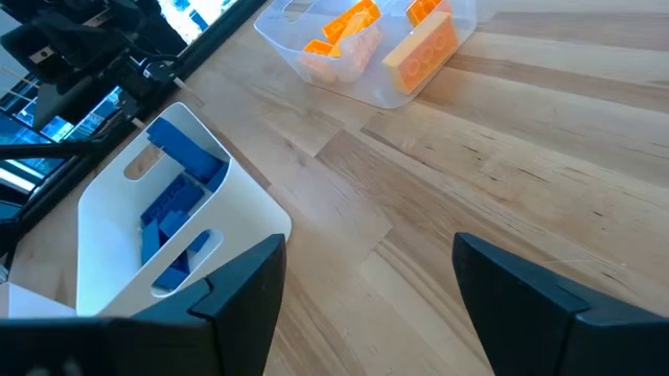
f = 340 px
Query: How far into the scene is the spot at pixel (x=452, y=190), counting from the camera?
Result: It's roughly 22.4 centimetres from the lens.
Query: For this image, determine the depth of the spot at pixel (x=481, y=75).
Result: The camera is 26.9 centimetres from the spot at pixel (x=481, y=75).
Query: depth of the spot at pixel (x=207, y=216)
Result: I'd say 21.5 centimetres.
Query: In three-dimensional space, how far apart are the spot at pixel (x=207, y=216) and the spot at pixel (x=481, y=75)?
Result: Looks like 23.2 centimetres.
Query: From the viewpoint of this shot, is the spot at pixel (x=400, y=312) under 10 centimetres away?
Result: Nope.
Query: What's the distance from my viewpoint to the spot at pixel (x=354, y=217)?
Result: It's about 25.1 centimetres away.
